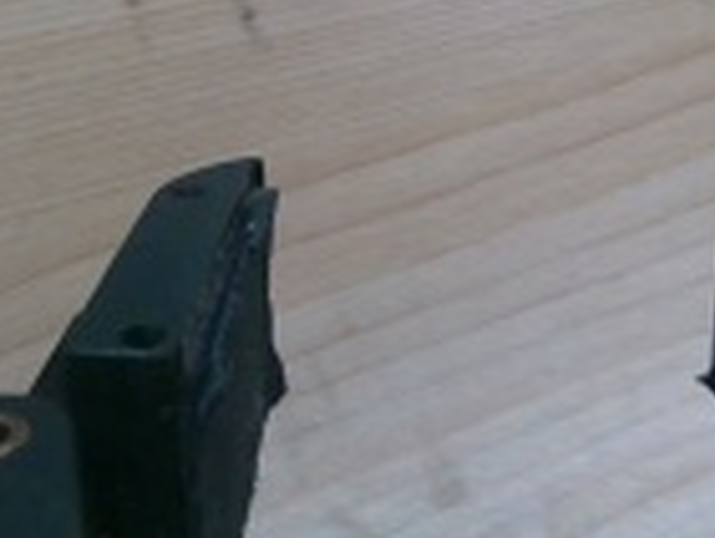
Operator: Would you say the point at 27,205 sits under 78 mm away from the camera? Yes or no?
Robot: No
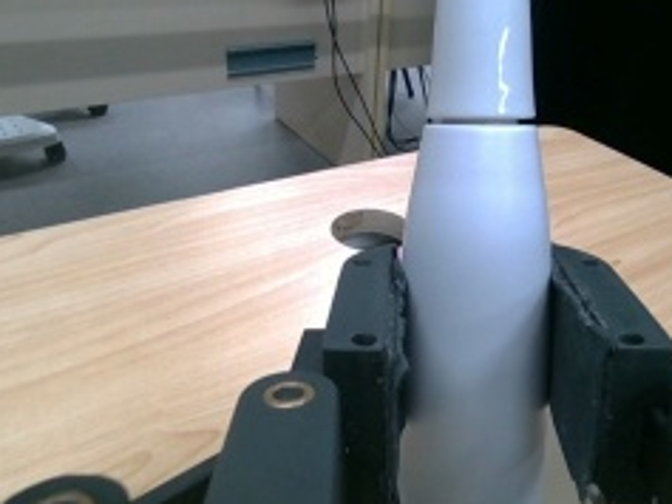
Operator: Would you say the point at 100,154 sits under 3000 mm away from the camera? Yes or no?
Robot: Yes
